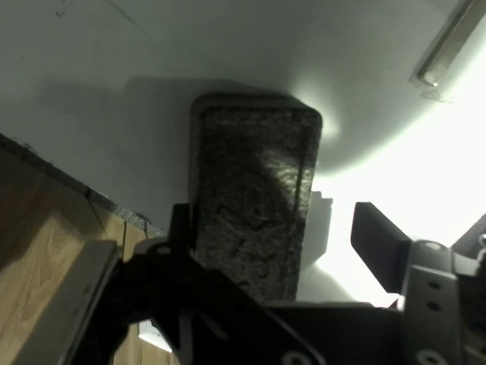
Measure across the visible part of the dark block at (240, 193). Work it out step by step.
Physical size ≈ 5.1 cm
Edge pixels: (189, 185), (308, 204)
Apparent size = √((308 - 189)² + (204 - 185)²) = 121 px
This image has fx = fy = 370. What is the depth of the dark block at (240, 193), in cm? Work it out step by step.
Depth = focal length × physical size / apparent size = 370 × 5.1 / 121 = 15.6 cm
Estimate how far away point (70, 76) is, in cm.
15.1
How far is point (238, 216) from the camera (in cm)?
15.6
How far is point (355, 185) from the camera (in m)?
0.189
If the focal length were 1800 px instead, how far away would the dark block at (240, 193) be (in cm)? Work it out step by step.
Depth = focal length × physical size / apparent size = 1800 × 5.1 / 121 = 75.9 cm
